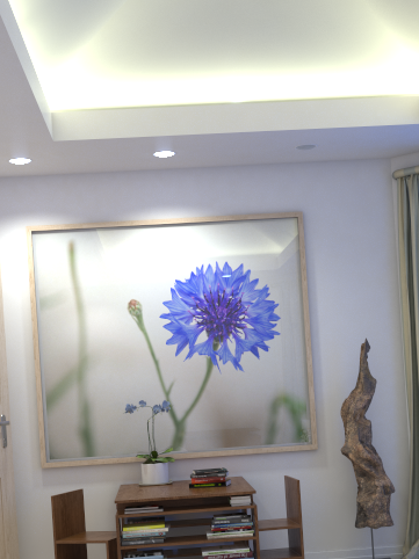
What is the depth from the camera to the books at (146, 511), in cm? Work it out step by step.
Edges: (124, 511), (164, 509)
Physical size across the view ≈ 20.8 cm
Size in pixels = √((164 − 124)² + (511 − 509)²) = 40 px
Focal length ≈ 1030 px
Depth = focal length × physical size ÷ size in pixels = 1030 × 20.8 ÷ 40 = 535.6 cm
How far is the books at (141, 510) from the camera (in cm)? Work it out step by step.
Edges: (124, 511), (163, 508)
Physical size across the view ≈ 20.6 cm
Size in pixels = √((163 − 124)² + (511 − 508)²) = 39 px
Depth = focal length × physical size ÷ size in pixels = 1030 × 20.6 ÷ 39 = 544.1 cm
